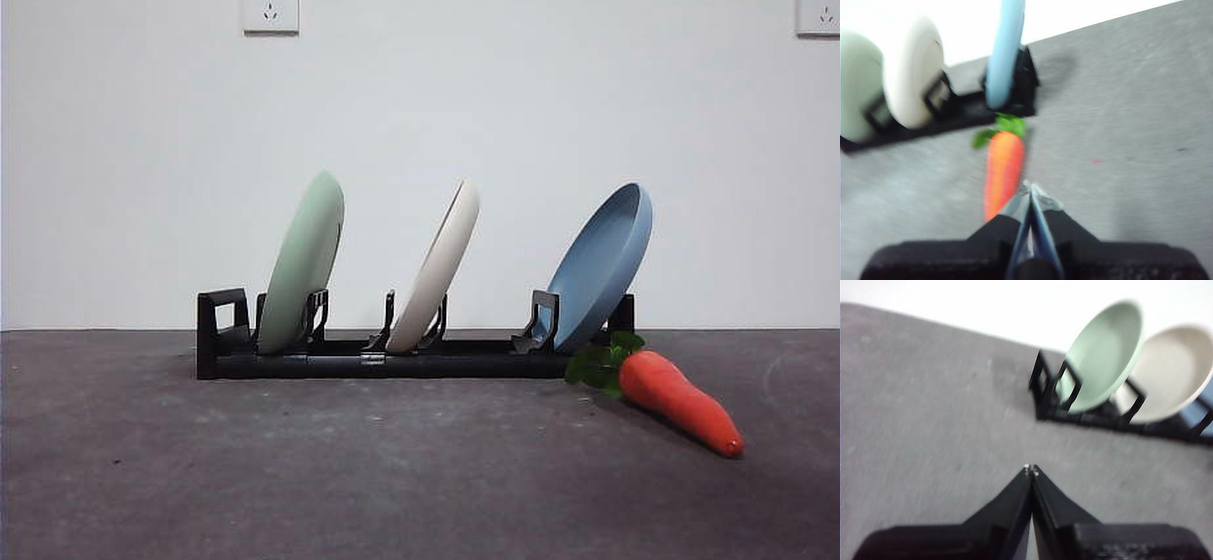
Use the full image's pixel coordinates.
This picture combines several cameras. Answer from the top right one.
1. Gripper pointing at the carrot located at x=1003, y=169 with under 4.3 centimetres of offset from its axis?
No.
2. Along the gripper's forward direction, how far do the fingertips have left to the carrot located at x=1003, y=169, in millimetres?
155
